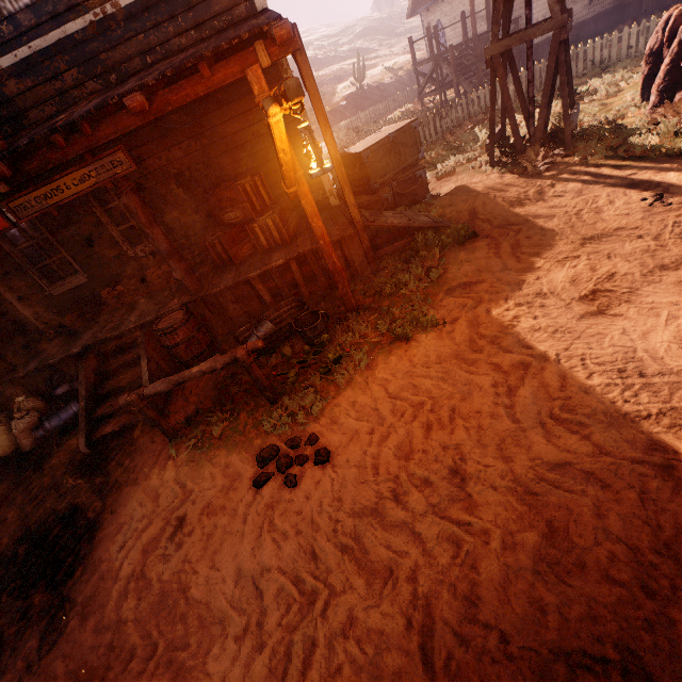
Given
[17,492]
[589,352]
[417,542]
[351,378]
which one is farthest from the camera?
[17,492]

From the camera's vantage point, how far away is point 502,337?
404cm

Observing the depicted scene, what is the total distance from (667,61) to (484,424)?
940 centimetres

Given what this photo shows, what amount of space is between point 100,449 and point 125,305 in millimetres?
3181

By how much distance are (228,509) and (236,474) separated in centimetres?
42

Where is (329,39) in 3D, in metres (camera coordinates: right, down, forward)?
(-1.82, -48.97, 55.47)

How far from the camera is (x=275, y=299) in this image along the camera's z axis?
637cm

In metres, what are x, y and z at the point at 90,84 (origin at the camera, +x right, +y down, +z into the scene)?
(-4.20, -4.29, 5.70)

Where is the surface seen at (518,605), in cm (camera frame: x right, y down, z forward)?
(113, 169, 218)

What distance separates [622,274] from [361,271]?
3.72 meters

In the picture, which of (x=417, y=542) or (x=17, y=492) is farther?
(x=17, y=492)

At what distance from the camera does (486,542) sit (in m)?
2.52

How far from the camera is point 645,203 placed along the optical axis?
508 cm

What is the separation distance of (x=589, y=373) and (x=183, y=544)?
431 centimetres

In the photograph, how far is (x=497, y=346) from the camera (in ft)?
12.9

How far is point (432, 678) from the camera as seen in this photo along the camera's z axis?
2076 mm

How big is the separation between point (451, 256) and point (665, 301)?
9.66ft

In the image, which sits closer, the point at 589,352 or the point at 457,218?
the point at 589,352

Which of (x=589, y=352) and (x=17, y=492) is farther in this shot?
(x=17, y=492)

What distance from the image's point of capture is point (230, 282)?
590cm

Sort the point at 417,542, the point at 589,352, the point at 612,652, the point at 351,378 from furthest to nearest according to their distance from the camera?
the point at 351,378
the point at 589,352
the point at 417,542
the point at 612,652

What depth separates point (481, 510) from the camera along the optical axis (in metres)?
2.69

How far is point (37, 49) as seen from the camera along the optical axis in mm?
5371
